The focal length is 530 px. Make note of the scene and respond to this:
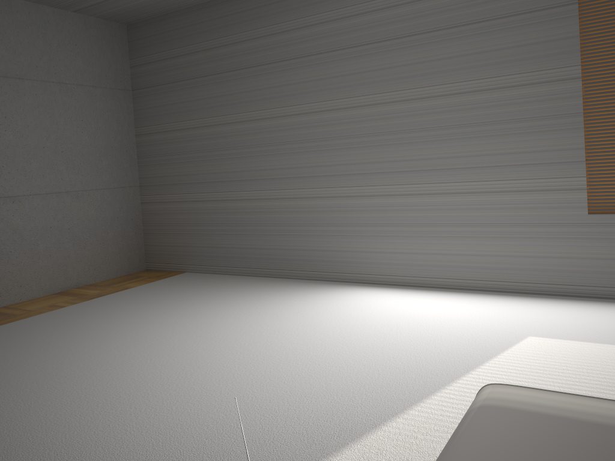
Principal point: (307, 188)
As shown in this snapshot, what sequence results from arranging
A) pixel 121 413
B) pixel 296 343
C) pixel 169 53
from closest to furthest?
pixel 121 413
pixel 296 343
pixel 169 53

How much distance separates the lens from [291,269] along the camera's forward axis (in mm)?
5673

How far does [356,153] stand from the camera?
5.18 metres

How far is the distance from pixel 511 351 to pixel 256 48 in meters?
3.96

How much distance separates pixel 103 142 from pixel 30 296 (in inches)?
75.7

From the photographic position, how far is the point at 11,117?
5444 mm

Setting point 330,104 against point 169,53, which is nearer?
point 330,104

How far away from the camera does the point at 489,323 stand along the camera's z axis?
3731 millimetres

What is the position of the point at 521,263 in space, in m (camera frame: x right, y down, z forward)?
(1.79, 0.64, 4.45)

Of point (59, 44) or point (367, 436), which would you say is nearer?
point (367, 436)

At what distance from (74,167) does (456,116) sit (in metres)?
4.21

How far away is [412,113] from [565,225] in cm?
160

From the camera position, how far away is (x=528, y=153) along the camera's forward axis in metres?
4.36

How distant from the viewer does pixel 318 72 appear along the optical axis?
5.34 meters

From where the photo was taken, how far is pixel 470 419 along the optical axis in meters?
1.36

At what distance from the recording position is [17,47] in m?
5.53

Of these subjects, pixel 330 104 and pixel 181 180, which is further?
pixel 181 180

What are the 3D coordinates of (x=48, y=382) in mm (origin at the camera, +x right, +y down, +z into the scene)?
(-1556, 1169, 3196)

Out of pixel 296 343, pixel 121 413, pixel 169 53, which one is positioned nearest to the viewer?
pixel 121 413

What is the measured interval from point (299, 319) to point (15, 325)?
2481 millimetres

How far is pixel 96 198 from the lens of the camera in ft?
20.6

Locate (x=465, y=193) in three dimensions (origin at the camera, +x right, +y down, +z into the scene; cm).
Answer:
(138, 5, 465)

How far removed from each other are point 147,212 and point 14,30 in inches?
99.3
